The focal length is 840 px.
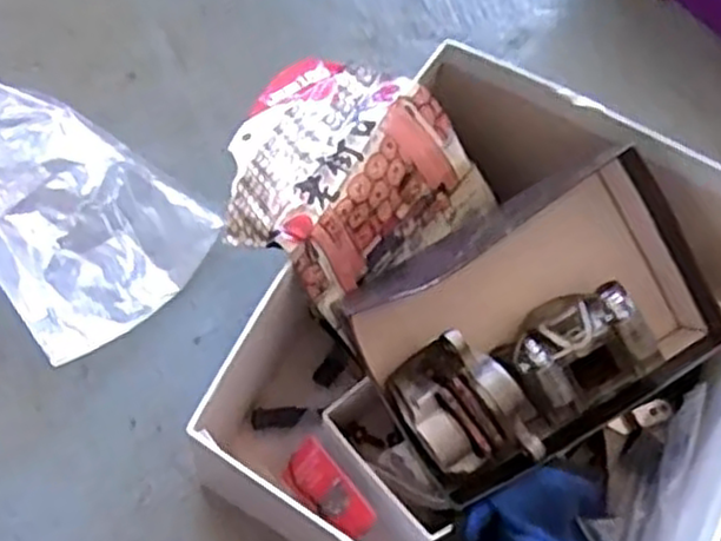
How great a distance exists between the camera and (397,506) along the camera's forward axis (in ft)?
1.840

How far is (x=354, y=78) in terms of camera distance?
605 mm

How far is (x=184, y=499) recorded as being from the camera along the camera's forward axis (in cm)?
60.6

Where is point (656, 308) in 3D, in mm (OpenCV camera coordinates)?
(206, 26, 620)

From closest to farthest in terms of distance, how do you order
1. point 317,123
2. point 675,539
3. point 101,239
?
point 675,539, point 317,123, point 101,239

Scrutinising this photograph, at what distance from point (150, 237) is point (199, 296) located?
0.216 feet

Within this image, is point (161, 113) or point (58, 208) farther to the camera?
point (161, 113)

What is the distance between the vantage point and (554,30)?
0.842 meters

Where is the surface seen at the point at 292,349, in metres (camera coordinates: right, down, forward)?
(-0.053, 0.060, 0.643)

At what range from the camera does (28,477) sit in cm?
60.4

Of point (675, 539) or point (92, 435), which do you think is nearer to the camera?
point (675, 539)

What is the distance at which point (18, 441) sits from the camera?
2.007 ft

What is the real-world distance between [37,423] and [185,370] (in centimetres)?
11.8

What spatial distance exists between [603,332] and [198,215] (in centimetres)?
32.4

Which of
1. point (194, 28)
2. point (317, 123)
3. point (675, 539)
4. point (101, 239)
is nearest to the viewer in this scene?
point (675, 539)

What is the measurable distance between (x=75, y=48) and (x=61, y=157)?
0.159 m

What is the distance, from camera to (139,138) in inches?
27.95

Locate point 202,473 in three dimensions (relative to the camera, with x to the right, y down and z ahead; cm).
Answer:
(-11.8, 15.0, 61.8)

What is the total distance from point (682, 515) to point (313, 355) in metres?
0.268

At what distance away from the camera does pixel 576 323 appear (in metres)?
0.565

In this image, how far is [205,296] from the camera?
0.676 meters

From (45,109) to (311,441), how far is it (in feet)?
1.158

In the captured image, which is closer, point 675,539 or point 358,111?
point 675,539
